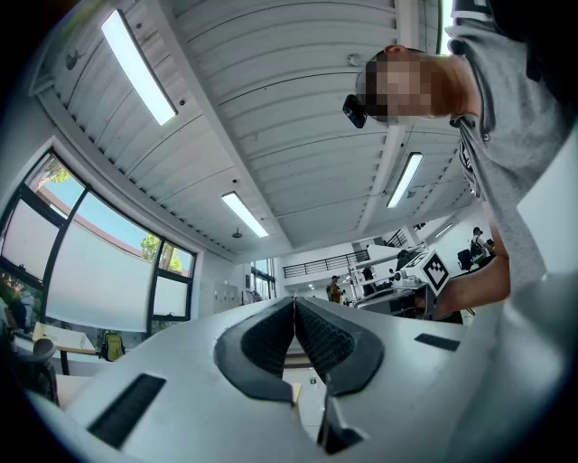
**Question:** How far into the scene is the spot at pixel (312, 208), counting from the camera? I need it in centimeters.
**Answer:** 257.1 cm or so.

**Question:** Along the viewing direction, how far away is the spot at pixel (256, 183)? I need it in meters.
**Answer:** 1.773 m or so.

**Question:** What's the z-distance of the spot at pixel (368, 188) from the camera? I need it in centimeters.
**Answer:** Somewhere near 226.0 cm.

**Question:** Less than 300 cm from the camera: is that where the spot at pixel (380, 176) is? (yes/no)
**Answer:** yes

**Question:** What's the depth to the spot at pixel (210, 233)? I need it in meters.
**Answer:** About 2.886 m.

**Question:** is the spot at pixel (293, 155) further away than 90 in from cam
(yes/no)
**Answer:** no

